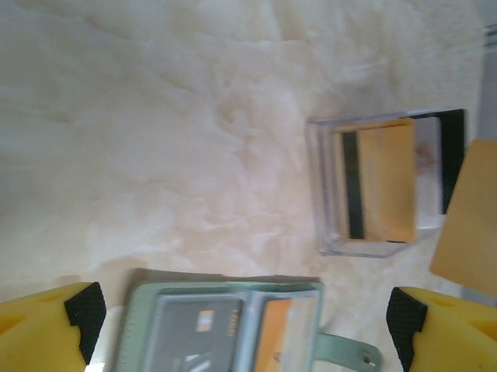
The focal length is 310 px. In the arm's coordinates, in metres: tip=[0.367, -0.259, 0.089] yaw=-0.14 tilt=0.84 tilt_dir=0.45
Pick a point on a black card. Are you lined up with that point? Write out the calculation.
Black card: pixel (194, 333)
Where the gripper would land if it went straight down: (142, 255)
Gap right in the image ~ 0.023 m
Gap up in the image ~ -0.043 m
Image right, in the arm's axes = (cos(yaw), sin(yaw)) = (cos(-0.14), sin(-0.14)) = (0.990, -0.140)
Image up, in the arm's axes = (-sin(yaw), cos(yaw)) = (0.140, 0.990)
Move = gap right * image right + gap up * image up = 0.023 * (0.990, -0.140) + (-0.043) * (0.140, 0.990) = (0.017, -0.046) m
Goal = tip + move = (0.367, -0.259) + (0.017, -0.046) = (0.384, -0.305) m
Distance to move = sqrt(0.017**2 + (-0.046)**2) = 0.049 m
Lined up (within 0.02 m)? 0.049 >= 0.02, so no
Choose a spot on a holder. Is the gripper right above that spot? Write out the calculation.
Holder: pixel (225, 322)
Where the gripper would land if it went straight down: (142, 255)
Gap right in the image ~ 0.043 m
Gap up in the image ~ -0.043 m
Image right, in the arm's axes = (cos(yaw), sin(yaw)) = (cos(-0.14), sin(-0.14)) = (0.990, -0.140)
Image up, in the arm's axes = (-sin(yaw), cos(yaw)) = (0.140, 0.990)
Move = gap right * image right + gap up * image up = 0.043 * (0.990, -0.140) + (-0.043) * (0.140, 0.990) = (0.037, -0.049) m
Goal = tip + move = (0.367, -0.259) + (0.037, -0.049) = (0.404, -0.308) m
Distance to move = sqrt(0.037**2 + (-0.049)**2) = 0.061 m
Lined up (within 0.02 m)? 0.061 >= 0.02, so no
